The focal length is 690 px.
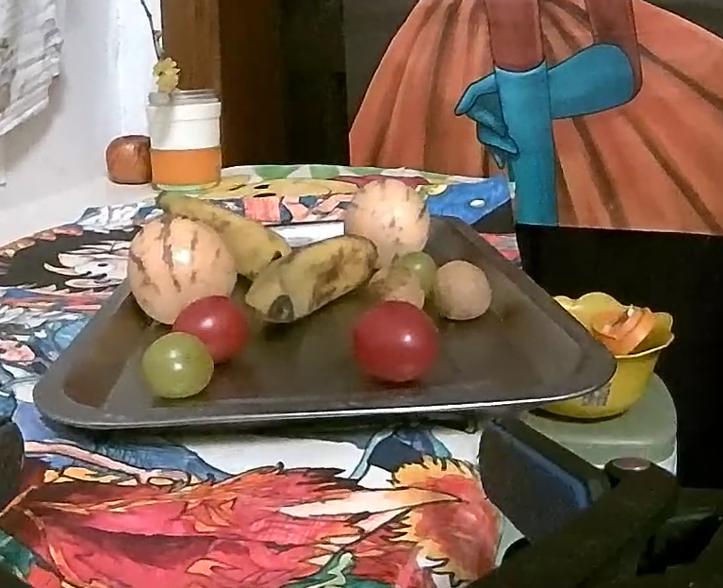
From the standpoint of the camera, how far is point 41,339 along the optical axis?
300mm

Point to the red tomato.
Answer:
[396,342]

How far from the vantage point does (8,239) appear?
52.5 centimetres

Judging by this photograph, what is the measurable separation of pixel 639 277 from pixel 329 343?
2.559 ft

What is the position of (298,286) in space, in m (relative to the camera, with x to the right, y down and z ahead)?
(-0.029, -0.003, 0.327)

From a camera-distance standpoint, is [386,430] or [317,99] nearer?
[386,430]

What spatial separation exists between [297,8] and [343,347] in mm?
814

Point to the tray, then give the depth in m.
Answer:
(319, 404), 0.226 m

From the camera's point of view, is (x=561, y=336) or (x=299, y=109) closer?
(x=561, y=336)

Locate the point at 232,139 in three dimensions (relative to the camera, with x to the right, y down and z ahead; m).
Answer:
(-0.161, -0.195, 0.866)

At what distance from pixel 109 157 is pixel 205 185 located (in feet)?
0.454

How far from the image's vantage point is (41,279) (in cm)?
41.2

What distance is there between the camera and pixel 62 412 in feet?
0.704

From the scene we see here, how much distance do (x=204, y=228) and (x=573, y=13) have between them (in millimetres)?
758

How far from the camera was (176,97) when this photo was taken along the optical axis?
0.717m

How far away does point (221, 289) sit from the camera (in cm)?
32.4

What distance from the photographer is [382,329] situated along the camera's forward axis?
0.846ft

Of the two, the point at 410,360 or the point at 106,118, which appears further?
the point at 106,118

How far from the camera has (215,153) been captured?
29.87 inches
